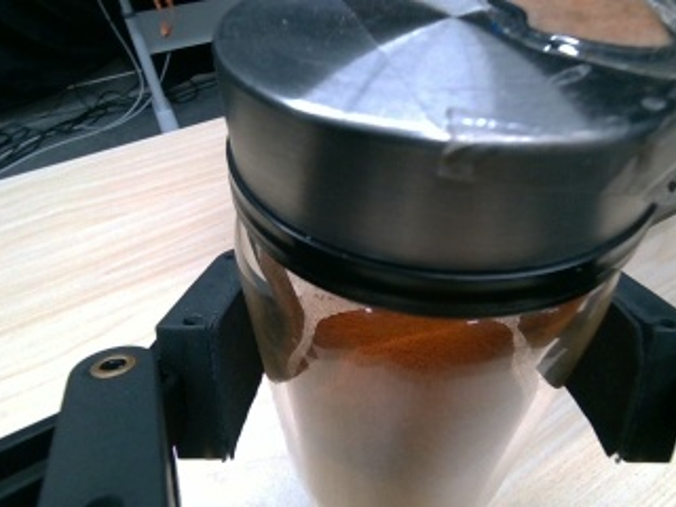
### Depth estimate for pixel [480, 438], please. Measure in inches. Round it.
About 3 inches from the camera.

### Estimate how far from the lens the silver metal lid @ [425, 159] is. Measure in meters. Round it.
The depth is 0.04 meters.

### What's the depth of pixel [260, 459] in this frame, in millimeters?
Maybe 204 millimeters.

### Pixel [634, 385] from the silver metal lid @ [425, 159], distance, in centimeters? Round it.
Straight line: 6 centimeters.

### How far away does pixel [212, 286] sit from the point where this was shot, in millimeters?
Maybe 84 millimeters.

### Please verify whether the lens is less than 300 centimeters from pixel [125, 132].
Yep.

